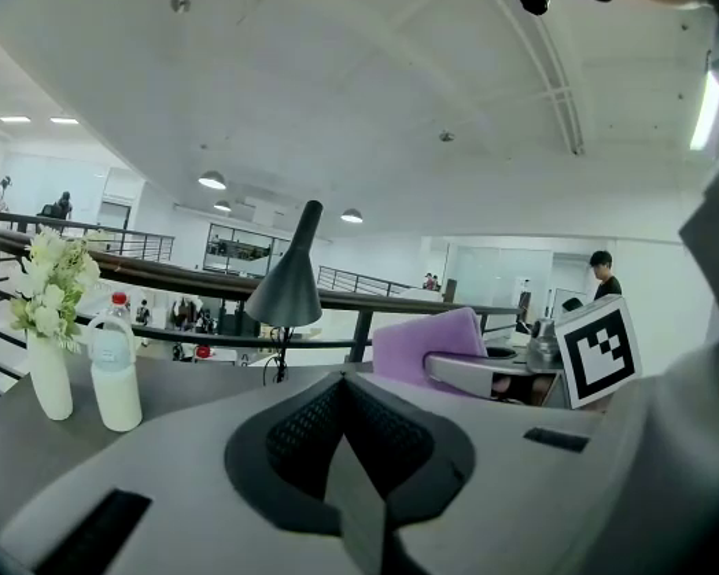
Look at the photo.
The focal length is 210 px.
please estimate depth for the lamp at (290, 287)
Reply in plain English. -> 0.36 m from the camera.
Which object lies further away from the lens, the spot at (258, 205) or the spot at (190, 177)? Reply in plain English. -> The spot at (258, 205) is the more distant one.
Guess how far the cloth at (424, 339) is from the lens. Reply in plain English. -> Its depth is about 0.22 m.
Is distance camera to the spot at (383, 126) smaller than 4 m? Yes or no? -> Yes
What distance is the spot at (302, 137) from the camera at? Reply in plain English. -> It's roughly 3.07 m from the lens.
